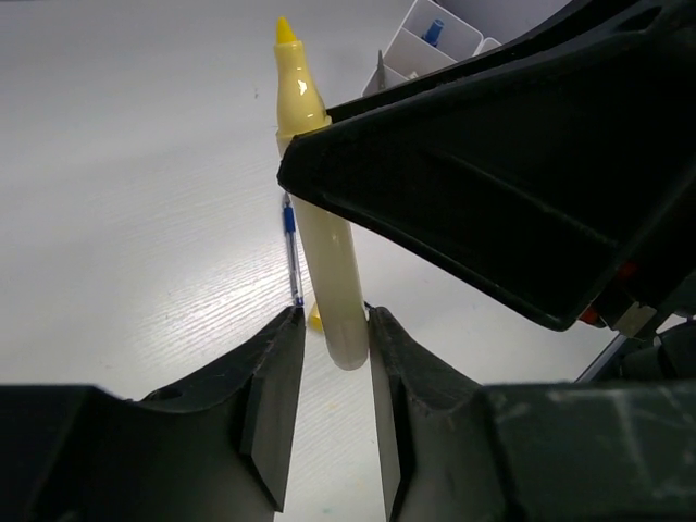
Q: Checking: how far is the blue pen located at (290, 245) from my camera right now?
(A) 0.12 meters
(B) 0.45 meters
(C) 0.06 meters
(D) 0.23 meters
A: (B) 0.45 meters
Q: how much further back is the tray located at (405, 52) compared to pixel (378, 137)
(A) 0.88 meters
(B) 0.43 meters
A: (B) 0.43 meters
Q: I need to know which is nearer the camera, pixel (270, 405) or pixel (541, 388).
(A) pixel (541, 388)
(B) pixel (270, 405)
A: (A) pixel (541, 388)
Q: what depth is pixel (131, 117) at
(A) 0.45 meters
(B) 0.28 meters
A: (A) 0.45 meters
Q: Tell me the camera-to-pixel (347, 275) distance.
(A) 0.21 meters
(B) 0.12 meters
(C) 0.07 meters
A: (B) 0.12 meters
